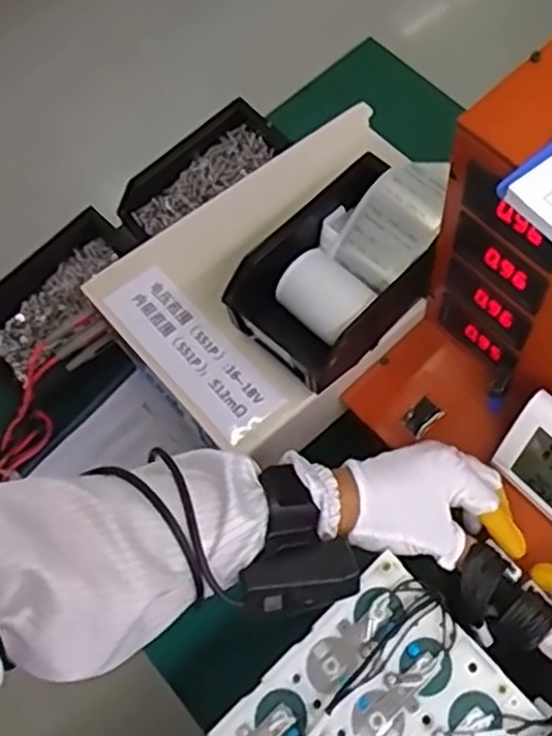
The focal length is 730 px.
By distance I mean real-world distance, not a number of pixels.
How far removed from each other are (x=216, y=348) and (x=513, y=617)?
0.298m

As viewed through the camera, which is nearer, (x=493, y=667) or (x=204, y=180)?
(x=493, y=667)

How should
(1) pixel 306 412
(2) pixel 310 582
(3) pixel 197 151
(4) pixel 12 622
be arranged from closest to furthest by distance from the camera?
(4) pixel 12 622 < (2) pixel 310 582 < (1) pixel 306 412 < (3) pixel 197 151

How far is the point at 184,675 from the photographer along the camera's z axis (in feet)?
2.079

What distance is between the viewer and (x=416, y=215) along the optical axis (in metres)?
0.556

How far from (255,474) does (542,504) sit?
0.707ft

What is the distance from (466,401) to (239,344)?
20.2 cm

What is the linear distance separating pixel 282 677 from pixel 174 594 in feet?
0.322

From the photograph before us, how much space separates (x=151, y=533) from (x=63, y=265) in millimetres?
389

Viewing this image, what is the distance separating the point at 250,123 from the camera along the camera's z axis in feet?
2.485

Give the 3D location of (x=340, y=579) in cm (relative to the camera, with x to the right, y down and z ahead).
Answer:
(4.2, 12.7, 45.6)

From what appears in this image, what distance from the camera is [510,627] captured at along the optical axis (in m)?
0.475

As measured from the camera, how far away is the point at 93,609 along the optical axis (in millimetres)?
401

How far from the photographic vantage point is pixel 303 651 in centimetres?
48.6

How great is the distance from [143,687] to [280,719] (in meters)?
0.985

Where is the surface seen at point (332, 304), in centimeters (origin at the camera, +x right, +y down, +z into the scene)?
(4.8, -5.3, 59.1)

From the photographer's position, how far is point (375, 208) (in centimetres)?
56.9

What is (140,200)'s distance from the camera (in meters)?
0.765

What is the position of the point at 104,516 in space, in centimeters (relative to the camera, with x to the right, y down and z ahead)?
(-9.0, 7.9, 42.9)

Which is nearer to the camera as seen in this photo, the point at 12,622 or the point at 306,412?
the point at 12,622

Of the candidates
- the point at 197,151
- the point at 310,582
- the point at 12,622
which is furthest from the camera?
the point at 197,151

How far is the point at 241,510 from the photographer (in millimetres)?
457

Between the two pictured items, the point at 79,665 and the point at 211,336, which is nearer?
the point at 79,665
